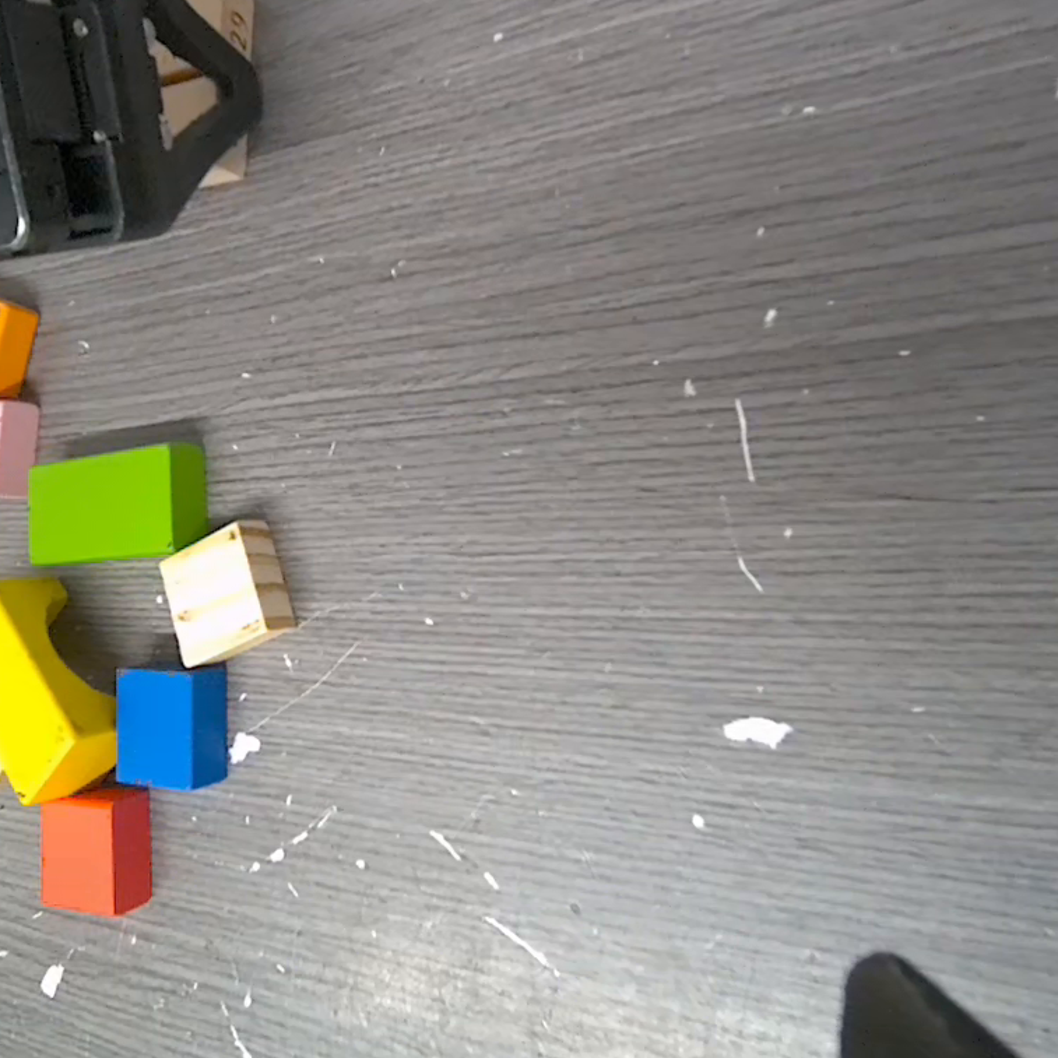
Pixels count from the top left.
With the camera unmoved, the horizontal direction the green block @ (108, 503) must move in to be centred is right.
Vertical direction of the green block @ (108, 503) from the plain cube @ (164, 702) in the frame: up
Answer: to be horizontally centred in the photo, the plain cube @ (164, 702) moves right.
